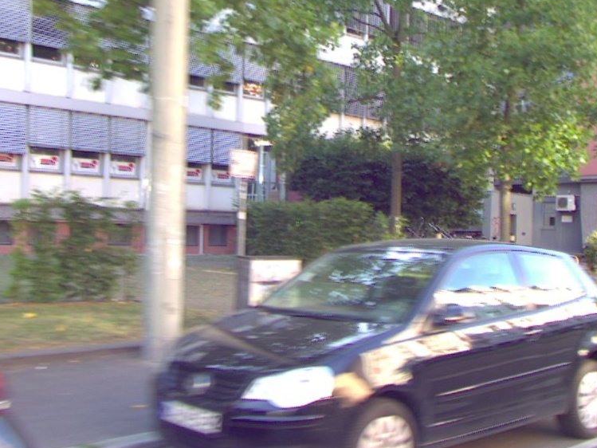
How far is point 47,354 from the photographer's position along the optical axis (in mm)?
7928

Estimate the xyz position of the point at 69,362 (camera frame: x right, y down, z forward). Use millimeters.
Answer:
(-2314, 1341, 7805)

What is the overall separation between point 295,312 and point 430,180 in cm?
2106

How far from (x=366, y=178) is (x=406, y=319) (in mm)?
20746

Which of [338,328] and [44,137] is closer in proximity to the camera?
[338,328]

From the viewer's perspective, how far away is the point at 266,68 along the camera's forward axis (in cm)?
1371

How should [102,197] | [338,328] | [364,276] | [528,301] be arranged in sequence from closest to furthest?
1. [338,328]
2. [364,276]
3. [528,301]
4. [102,197]

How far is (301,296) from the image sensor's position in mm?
5536

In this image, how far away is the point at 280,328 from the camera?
4758mm

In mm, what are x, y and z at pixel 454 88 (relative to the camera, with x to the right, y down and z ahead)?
(3033, -2550, 15871)

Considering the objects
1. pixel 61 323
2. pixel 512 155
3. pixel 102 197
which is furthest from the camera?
pixel 512 155

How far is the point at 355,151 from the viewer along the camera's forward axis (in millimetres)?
25890

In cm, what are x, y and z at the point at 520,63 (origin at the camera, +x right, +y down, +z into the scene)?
(383, -270, 1422)

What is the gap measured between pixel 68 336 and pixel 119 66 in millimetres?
2964

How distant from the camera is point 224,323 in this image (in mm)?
5125

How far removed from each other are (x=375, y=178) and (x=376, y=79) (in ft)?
10.4

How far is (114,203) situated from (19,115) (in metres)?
12.3

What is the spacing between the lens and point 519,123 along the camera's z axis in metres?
16.5

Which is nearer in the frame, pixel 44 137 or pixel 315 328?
pixel 315 328

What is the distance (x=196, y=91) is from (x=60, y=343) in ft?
68.4

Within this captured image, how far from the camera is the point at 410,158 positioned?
1011 inches

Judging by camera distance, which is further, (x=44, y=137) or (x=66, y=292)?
(x=44, y=137)

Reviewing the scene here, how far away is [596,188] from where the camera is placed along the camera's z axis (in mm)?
38580
